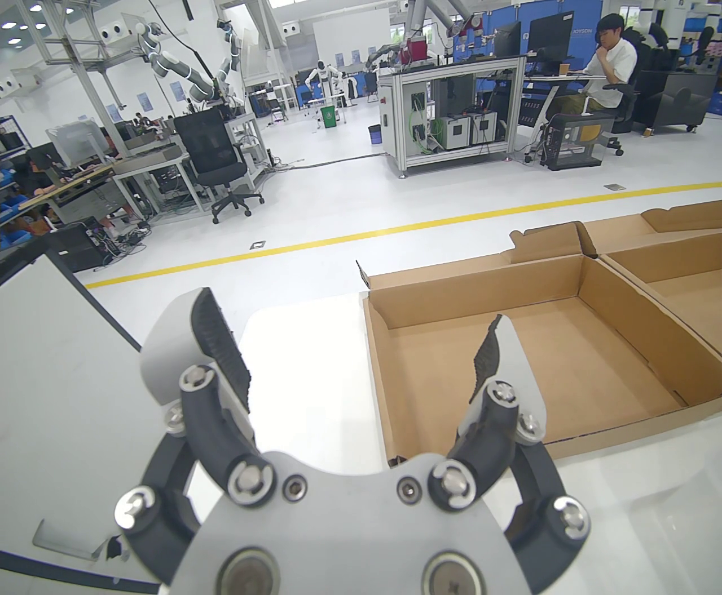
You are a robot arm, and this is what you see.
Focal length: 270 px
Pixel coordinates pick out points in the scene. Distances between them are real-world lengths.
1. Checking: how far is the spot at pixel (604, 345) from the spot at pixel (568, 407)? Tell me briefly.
My estimate is 0.11 m.
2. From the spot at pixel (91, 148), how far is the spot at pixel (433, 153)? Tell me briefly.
About 4.02 m, straight-line.
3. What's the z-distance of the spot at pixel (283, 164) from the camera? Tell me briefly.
The spot at pixel (283, 164) sits about 4.05 m away.
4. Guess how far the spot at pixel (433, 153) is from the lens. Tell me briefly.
2.86 m or so.
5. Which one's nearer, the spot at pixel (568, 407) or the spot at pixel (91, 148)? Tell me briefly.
The spot at pixel (568, 407) is the nearer one.
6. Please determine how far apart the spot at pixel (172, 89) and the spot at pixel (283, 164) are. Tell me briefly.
approx 1.69 m
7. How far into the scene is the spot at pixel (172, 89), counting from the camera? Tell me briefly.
Somewhere near 3.37 m.
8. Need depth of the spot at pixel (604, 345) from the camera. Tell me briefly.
0.32 m, roughly.
